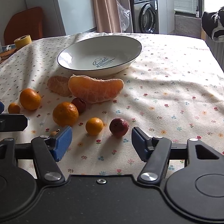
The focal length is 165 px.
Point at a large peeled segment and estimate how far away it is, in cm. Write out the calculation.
Location: (95, 89)
Endpoints: (68, 88), (119, 92)
Apparent size = sqrt((119 - 68)**2 + (92 - 88)**2) = 51 px
Real size ~ 8.7 cm
Distance = focal length * real size / apparent size = 165 * 8.7 / 51 = 28.1 cm
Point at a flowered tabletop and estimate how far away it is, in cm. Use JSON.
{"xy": [173, 76], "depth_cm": 31.3}
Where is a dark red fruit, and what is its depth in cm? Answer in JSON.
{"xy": [118, 127], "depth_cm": 21.4}
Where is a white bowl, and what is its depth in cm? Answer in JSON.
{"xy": [74, 50], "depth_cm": 44.4}
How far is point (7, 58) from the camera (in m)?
0.626
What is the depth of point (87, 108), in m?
0.282
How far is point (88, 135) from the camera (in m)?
0.233
